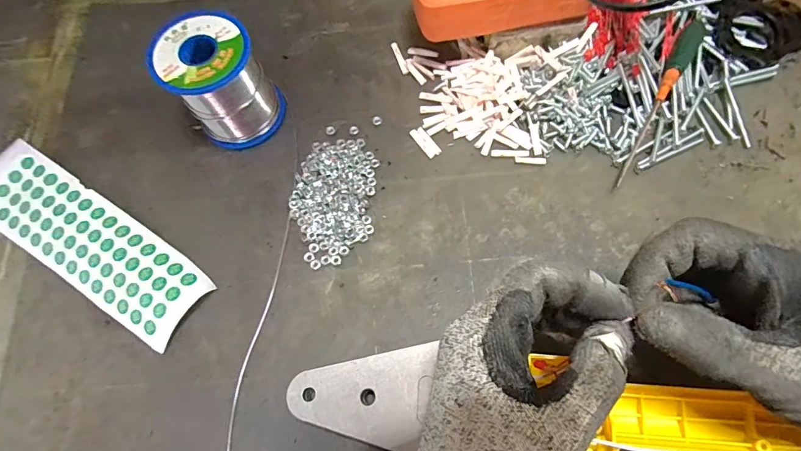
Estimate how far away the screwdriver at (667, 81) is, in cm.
30.6
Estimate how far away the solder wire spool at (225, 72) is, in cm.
29.7
